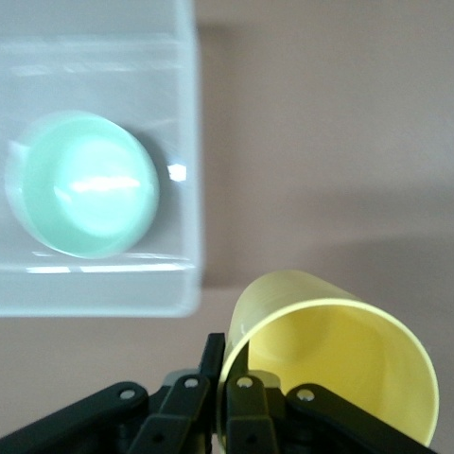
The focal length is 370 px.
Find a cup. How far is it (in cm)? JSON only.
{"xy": [81, 180], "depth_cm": 35.1}
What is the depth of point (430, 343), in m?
0.37
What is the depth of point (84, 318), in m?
0.36
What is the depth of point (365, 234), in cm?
35.4
